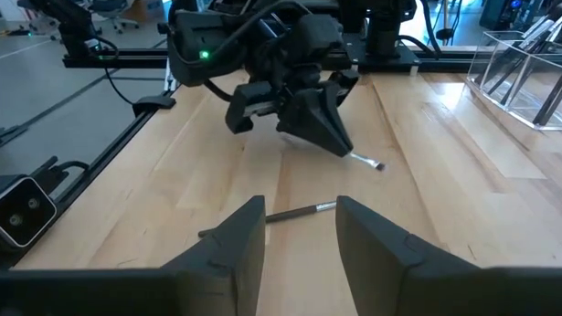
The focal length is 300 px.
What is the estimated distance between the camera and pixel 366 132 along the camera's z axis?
38.1 cm

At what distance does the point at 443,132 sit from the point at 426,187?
0.121 m

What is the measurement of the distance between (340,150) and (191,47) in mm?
185

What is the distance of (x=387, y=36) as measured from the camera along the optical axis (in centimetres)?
52.8

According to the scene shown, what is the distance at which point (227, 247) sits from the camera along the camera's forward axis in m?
0.066

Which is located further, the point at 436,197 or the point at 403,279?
the point at 436,197

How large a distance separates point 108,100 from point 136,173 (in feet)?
8.172

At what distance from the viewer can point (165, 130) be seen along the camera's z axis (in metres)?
0.393

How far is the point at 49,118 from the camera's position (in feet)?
7.039

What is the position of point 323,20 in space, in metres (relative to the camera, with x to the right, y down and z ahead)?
(0.042, -0.136, 0.292)

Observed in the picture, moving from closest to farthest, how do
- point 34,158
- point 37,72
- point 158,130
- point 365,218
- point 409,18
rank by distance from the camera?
point 365,218, point 158,130, point 409,18, point 34,158, point 37,72

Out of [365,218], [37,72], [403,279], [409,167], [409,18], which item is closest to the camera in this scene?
[403,279]

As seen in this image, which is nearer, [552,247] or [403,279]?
[403,279]

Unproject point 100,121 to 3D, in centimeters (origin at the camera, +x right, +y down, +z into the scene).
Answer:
(-129.5, -26.0, 208.9)

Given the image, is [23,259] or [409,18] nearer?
[23,259]

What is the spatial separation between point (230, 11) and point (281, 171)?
7.22 inches

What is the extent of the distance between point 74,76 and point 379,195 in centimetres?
346.5

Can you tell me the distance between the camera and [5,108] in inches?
90.45

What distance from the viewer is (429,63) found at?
54.3 cm

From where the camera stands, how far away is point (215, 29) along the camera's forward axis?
313 millimetres

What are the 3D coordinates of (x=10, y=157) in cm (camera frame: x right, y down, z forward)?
(-164.4, -0.3, 174.7)

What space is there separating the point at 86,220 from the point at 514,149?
0.464 meters

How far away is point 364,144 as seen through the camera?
0.359m
